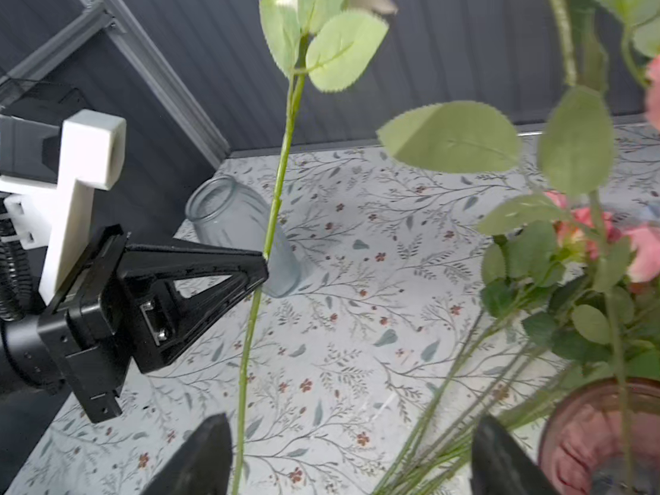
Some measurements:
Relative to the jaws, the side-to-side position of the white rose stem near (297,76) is 0.026 m to the left.
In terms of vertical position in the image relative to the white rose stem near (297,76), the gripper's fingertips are further down.
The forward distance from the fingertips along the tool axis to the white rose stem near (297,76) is 0.164 m.
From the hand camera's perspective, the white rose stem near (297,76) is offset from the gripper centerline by 0.050 m up.
